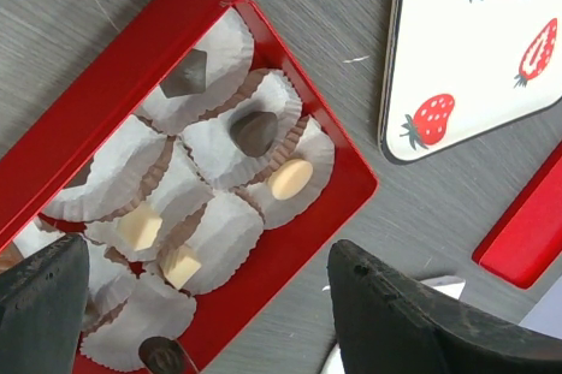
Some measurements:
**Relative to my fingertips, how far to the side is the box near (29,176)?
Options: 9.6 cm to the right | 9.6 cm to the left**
9.6 cm to the left

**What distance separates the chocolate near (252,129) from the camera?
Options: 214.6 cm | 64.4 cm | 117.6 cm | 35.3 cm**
35.3 cm

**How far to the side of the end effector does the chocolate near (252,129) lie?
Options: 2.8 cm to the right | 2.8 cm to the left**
2.8 cm to the right

